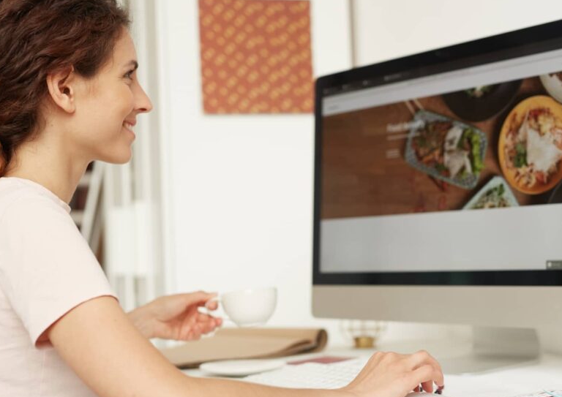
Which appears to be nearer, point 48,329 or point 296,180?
point 48,329

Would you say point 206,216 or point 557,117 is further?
point 206,216

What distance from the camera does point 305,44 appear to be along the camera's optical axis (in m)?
2.12

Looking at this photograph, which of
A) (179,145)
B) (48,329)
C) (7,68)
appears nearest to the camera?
(48,329)

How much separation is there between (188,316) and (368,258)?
34 cm

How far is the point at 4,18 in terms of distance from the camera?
40.2 inches

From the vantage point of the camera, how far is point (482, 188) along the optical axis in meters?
1.26

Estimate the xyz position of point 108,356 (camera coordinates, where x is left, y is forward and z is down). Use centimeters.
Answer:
(17, 81, 16)

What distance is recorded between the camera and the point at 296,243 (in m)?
2.07

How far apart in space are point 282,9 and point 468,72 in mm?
916

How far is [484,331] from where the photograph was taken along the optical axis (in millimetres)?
1421

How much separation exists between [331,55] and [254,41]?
211mm

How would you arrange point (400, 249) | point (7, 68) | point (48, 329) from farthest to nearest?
point (400, 249) → point (7, 68) → point (48, 329)

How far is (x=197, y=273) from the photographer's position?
201 centimetres

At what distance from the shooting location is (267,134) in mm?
2078

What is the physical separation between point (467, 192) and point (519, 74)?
0.20 metres

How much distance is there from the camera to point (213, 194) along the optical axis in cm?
204

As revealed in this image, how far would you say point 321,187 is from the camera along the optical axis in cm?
153

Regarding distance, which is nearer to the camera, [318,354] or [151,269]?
[318,354]

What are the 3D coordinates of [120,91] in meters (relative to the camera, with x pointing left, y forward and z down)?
(0.21, 1.07, -0.14)

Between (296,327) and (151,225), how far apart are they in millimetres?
561

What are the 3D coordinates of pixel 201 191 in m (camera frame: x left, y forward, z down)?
(0.20, 2.03, -0.02)

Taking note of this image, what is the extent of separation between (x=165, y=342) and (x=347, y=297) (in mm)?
840
